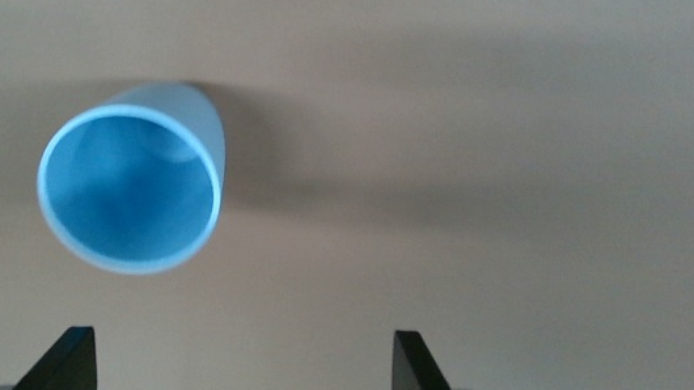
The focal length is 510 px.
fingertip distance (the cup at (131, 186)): 15.0 centimeters.
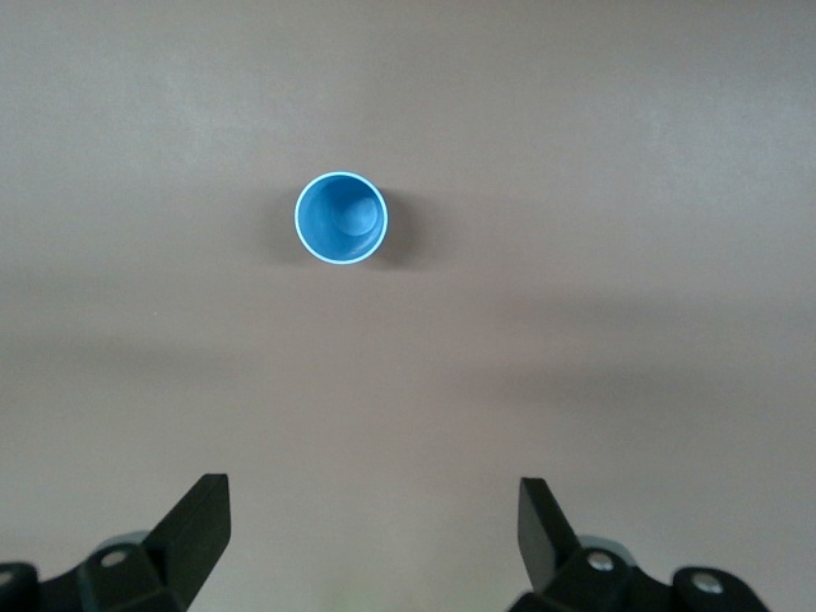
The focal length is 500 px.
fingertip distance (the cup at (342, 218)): 39.0 centimeters.
